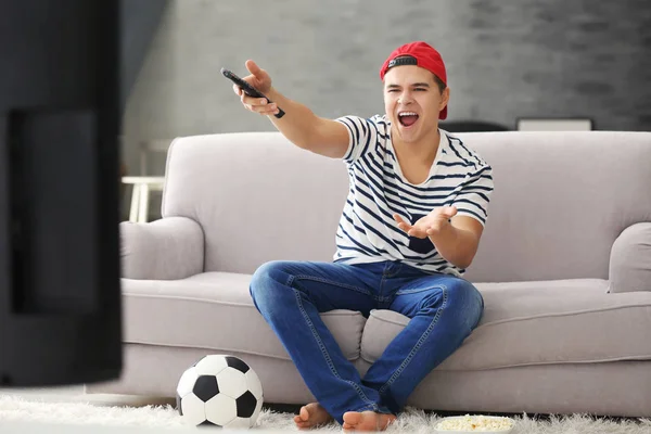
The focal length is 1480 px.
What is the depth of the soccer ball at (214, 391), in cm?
383.6
